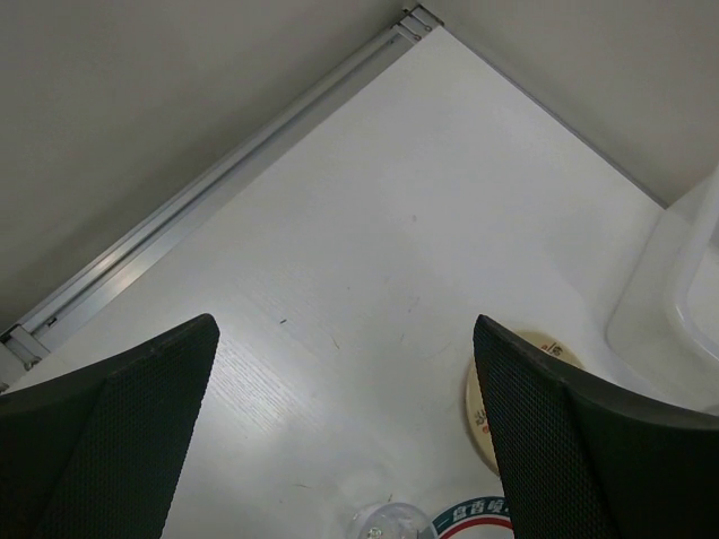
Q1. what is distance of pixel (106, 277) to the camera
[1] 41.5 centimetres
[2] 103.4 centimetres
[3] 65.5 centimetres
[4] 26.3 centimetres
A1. [1] 41.5 centimetres

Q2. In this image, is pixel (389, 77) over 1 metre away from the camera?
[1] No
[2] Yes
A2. [1] No

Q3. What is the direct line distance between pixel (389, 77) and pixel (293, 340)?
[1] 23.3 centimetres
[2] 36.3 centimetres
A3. [2] 36.3 centimetres

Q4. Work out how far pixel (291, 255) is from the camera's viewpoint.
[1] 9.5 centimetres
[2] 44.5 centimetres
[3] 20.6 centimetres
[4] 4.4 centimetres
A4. [2] 44.5 centimetres

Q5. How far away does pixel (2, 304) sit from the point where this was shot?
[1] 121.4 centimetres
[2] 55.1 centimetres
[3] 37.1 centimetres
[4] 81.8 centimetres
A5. [3] 37.1 centimetres

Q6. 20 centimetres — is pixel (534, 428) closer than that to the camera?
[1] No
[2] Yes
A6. [2] Yes

